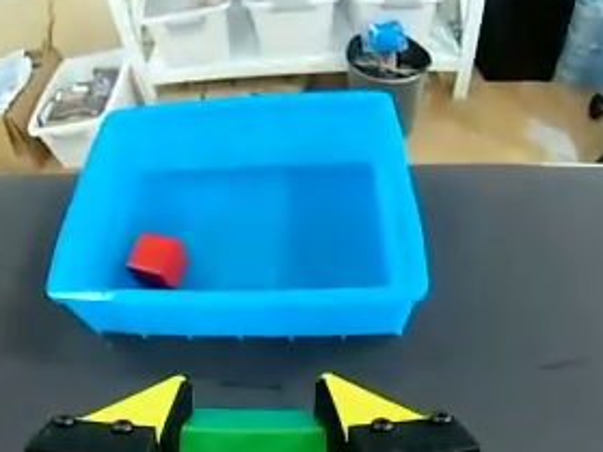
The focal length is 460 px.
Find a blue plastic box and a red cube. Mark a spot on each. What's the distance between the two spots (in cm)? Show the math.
Blue plastic box: pixel (286, 200), depth ≈ 36.1 cm
Red cube: pixel (156, 262), depth ≈ 30.3 cm
Difference across the image ≈ 10.0 cm
Depth difference = 36.1 - 30.3 = 5.8 cm
Distance = √(difference across the image² + depth difference²) = √(10.0² + 5.8²) = 11.6 cm
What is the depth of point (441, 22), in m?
1.463
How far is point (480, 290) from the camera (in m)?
0.298
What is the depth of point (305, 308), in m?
0.246
